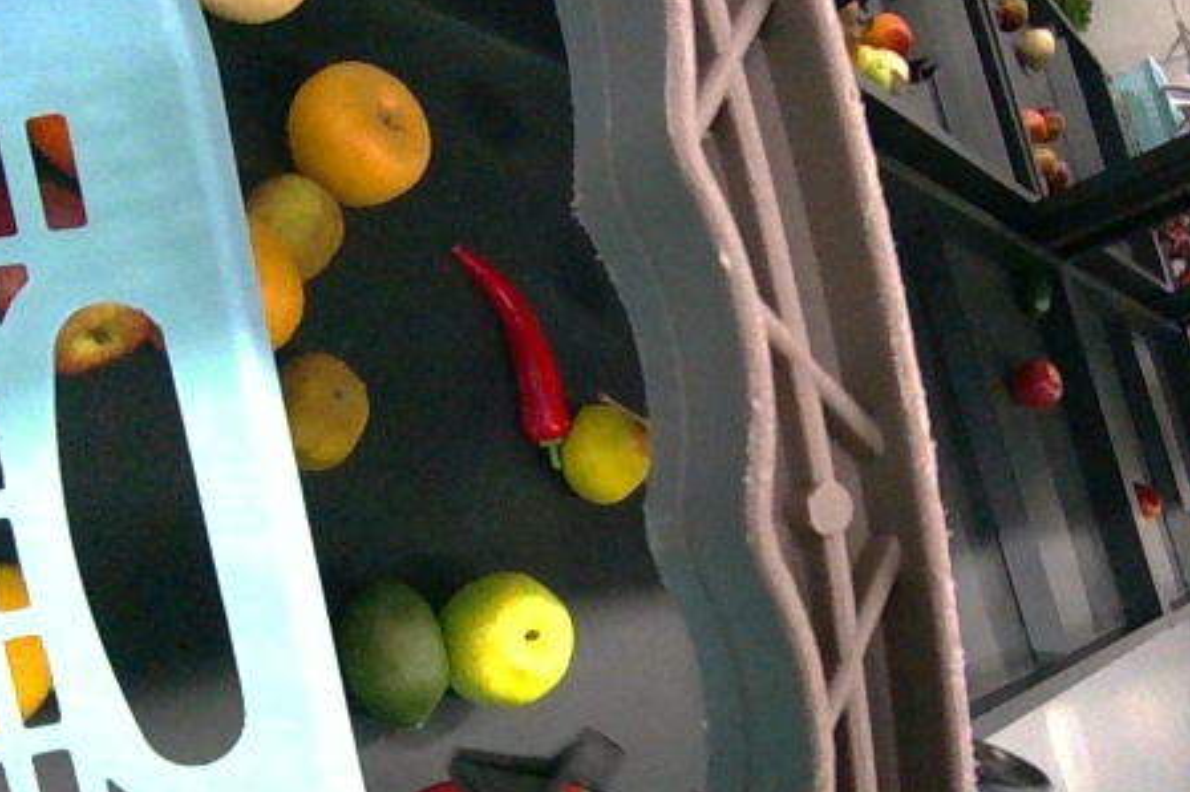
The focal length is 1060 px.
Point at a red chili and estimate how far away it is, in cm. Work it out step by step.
Location: (519, 344)
Endpoints: (484, 255), (560, 445)
Size in the image = sqrt((560 - 484)^2 + (445 - 255)^2) = 205 px
Physical size ≈ 13.9 cm
Depth = focal length * physical size / size in the image = 1060 * 13.9 / 205 = 71.9 cm
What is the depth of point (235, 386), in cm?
24.0
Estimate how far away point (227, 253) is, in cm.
23.6
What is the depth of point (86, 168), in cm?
23.2
